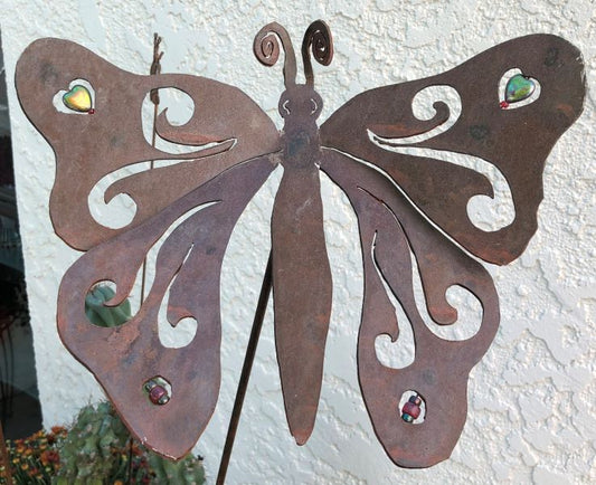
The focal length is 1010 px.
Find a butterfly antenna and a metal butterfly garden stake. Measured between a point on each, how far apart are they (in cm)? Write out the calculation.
Butterfly antenna: pixel (317, 48), depth: about 53.4 cm
Metal butterfly garden stake: pixel (302, 281), depth: about 51.3 cm
Difference across the image: about 12.2 cm
Depth difference = 53.4 - 51.3 = 2.1 cm
Straight-line distance = sqrt(difference across the image^2 + depth difference^2) = sqrt(12.2^2 + 2.1^2) = 12.4 cm
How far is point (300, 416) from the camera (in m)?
0.506
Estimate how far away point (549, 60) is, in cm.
51.7
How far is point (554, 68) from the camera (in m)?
0.517
